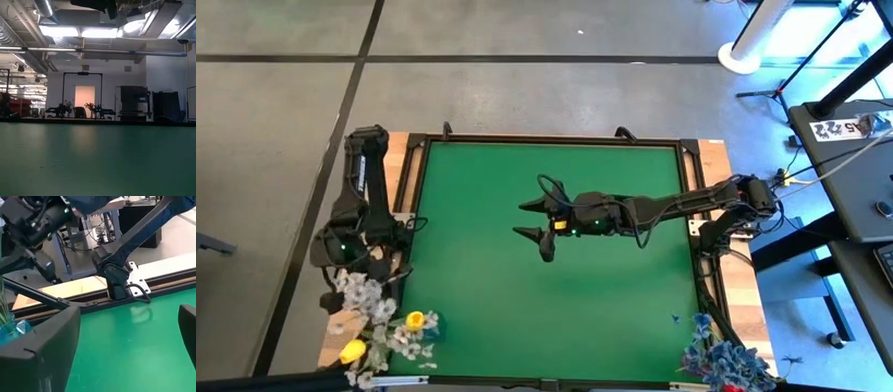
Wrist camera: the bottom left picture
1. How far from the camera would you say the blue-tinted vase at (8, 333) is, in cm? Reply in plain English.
The depth is 39.4 cm.
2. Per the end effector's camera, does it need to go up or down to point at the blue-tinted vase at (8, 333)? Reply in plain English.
In the picture, down.
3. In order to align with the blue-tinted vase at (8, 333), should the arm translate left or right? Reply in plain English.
I'm going with left.
